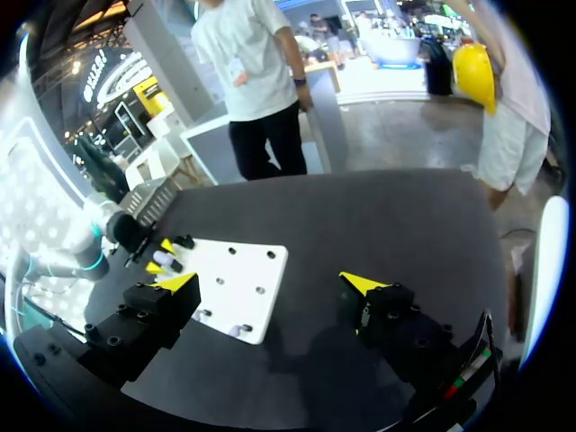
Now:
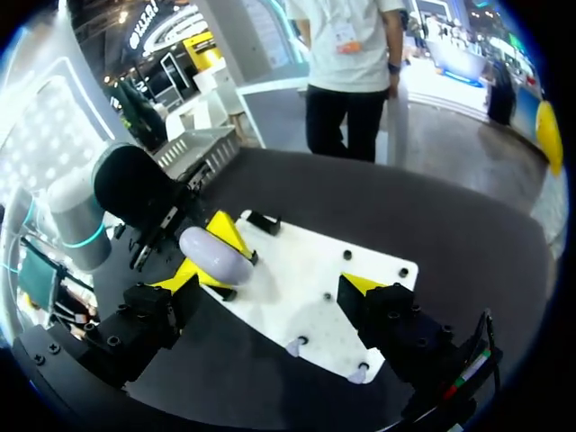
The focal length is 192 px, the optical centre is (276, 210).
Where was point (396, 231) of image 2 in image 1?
[271, 227]
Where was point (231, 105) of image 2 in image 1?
[181, 149]
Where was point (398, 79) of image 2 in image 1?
[308, 90]
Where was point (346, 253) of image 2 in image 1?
[231, 250]
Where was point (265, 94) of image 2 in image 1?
[207, 134]
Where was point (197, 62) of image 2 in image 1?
[149, 108]
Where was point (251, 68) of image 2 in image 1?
[196, 108]
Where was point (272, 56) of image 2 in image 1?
[213, 92]
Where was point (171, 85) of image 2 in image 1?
[127, 134]
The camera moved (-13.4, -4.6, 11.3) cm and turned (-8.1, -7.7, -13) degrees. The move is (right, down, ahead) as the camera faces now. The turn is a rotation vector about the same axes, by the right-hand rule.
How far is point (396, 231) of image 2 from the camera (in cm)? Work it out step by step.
Match in image 1: (271, 227)
Lens distortion: too large to triangulate
Depth ~ 23.1 cm
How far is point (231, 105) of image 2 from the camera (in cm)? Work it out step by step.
Match in image 1: (181, 149)
Lens distortion: too large to triangulate
Depth ~ 182.3 cm
